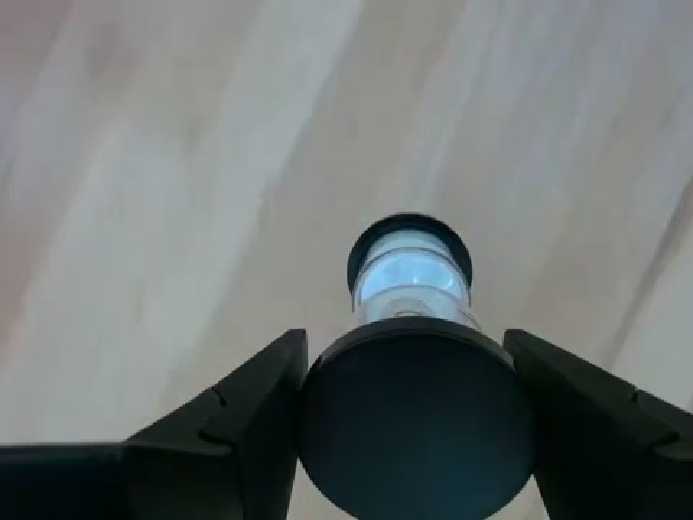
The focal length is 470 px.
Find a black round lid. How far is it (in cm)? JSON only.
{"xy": [417, 425], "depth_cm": 8.7}
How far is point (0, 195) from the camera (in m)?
0.247
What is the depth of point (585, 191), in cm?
23.3
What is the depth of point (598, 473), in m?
0.070
